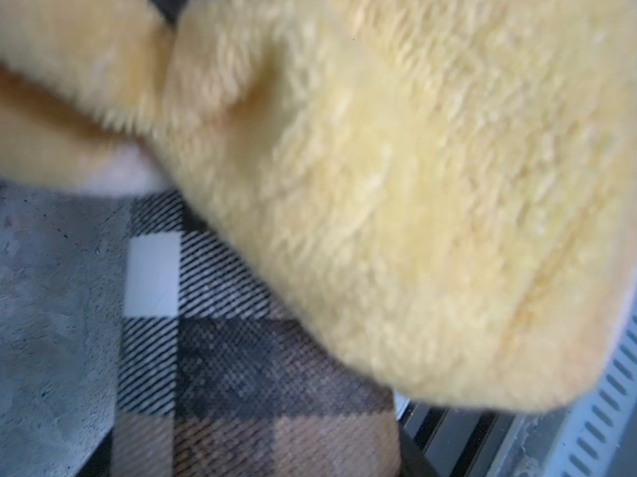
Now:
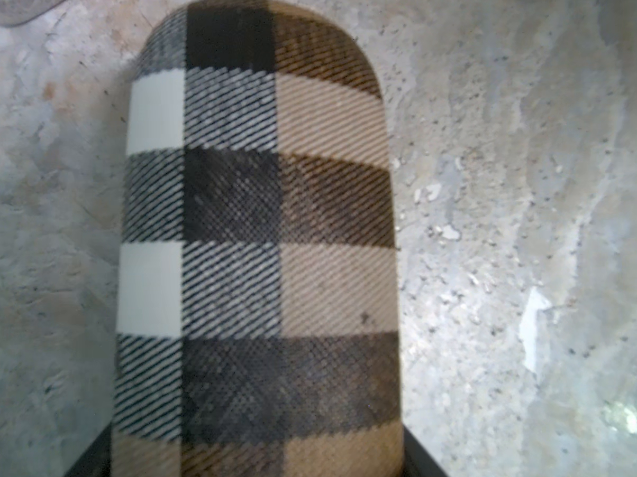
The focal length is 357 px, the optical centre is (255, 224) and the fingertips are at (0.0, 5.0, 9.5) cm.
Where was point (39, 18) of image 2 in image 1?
out of view
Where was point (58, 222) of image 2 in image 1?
[30, 298]
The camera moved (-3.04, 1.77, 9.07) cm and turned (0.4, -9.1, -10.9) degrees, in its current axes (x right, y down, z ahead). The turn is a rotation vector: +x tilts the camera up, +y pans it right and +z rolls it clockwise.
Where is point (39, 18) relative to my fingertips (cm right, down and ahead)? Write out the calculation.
Same point in image 1: out of view, so can't triangulate
Depth: about 11.1 cm
Right of the camera: about -6.7 cm
Down from the camera: about -6.1 cm
Offset = (right, down, depth) - fingertips = (-6.7, -6.1, 11.1) - (0.0, 5.0, 9.5) = (-6.7, -11.1, 1.6) cm
If I closed now, would that point be between the fingertips? no
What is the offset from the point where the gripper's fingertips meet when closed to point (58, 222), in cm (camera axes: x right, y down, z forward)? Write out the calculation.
Same point in image 1: (30, 298)
Lens distortion: small, but non-square pixels can throw off triangulation
Depth: about 10.5 cm
Right of the camera = (x - centre x) * depth / focal length = (58 - 255) * 10.5 / 357 = -5.8 cm
Down from the camera = (y - centre y) * depth / focal length = (222 - 224) * 10.5 / 357 = -0.1 cm
Offset = (right, down, depth) - fingertips = (-5.8, -0.1, 10.5) - (0.0, 5.0, 9.5) = (-5.8, -5.1, 1.0) cm
If I closed now, would that point be between the fingertips? no
